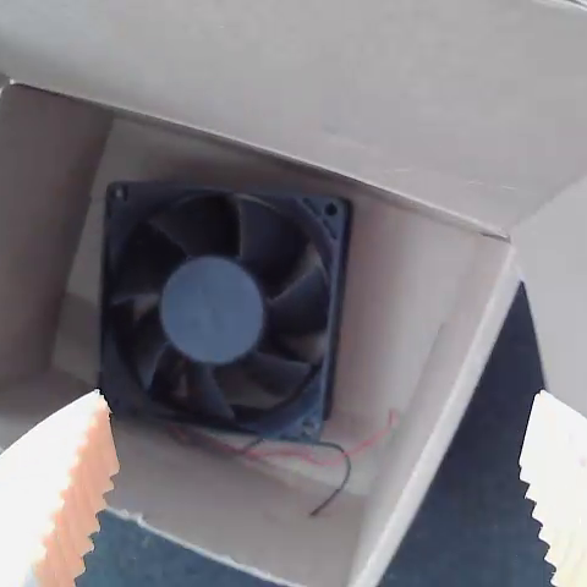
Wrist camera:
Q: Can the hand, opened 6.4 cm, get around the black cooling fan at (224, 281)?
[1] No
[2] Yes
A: 1
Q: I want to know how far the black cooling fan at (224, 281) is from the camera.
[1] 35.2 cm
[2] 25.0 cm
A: 2
